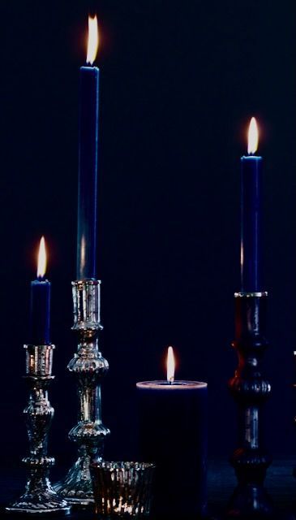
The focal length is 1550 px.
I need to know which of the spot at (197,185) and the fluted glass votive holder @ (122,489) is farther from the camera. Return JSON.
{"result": "spot at (197,185)"}
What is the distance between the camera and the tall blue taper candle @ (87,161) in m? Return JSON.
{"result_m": 1.82}
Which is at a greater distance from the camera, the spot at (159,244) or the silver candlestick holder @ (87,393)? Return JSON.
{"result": "spot at (159,244)"}
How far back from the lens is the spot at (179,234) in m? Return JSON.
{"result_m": 2.23}
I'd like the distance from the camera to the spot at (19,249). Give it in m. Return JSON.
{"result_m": 2.21}
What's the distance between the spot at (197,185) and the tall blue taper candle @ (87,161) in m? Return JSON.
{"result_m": 0.43}
